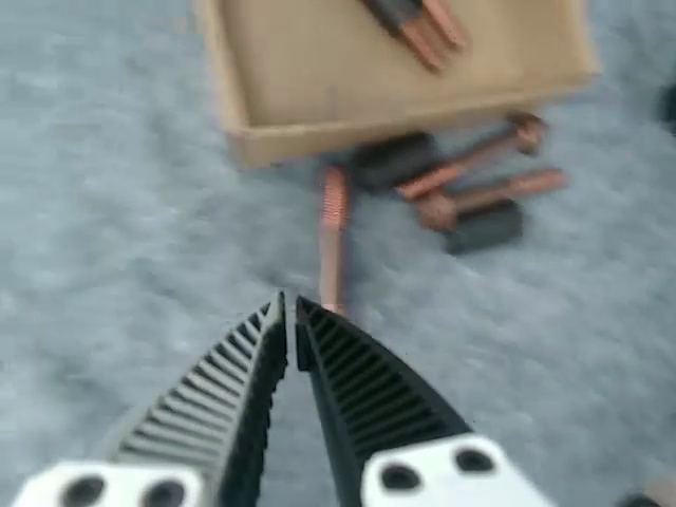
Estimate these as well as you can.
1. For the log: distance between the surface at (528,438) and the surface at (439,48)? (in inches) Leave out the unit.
6.8
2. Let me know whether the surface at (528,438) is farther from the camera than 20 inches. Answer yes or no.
no
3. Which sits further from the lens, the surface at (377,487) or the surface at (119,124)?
surface at (119,124)
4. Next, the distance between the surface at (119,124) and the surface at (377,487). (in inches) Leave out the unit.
7.2
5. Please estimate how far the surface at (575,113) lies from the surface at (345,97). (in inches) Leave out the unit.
4.0
